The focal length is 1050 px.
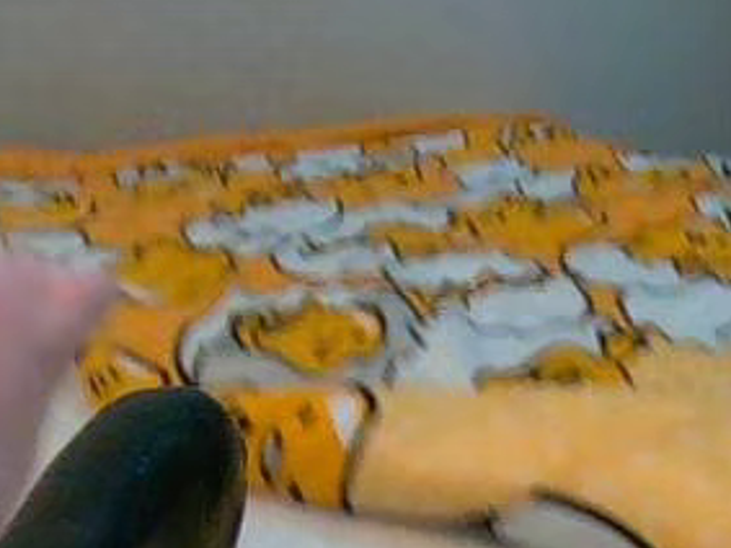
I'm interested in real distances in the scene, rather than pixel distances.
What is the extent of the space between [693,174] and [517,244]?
0.280 m

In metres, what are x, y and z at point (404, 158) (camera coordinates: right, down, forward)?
(0.046, -0.128, 1.216)

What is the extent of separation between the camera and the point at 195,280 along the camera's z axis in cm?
83.6

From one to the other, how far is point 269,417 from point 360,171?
2.164 feet

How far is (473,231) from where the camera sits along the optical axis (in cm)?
94.7

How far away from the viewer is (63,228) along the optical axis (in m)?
0.985

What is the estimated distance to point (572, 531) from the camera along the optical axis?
438 mm

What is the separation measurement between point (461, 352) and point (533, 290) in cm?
13.8

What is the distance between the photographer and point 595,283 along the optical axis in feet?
2.626

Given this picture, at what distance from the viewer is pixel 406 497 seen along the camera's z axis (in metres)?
0.484

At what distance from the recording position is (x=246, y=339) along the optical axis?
0.705 meters

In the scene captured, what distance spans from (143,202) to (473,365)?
51.3 centimetres

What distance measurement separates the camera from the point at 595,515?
433mm

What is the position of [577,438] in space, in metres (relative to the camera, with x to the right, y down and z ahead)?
(0.097, 0.075, 0.470)

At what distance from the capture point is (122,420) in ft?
0.313

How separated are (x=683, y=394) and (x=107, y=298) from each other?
28.0 centimetres

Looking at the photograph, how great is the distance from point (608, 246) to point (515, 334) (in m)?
0.215

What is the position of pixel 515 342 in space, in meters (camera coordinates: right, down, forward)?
(0.100, 0.046, 0.692)
